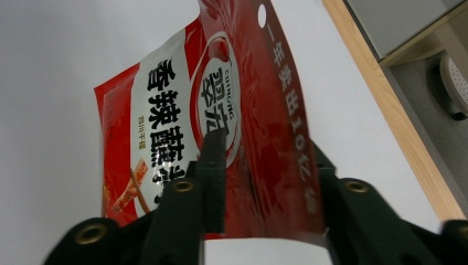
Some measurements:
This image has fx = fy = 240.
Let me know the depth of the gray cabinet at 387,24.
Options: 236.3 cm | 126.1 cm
126.1 cm
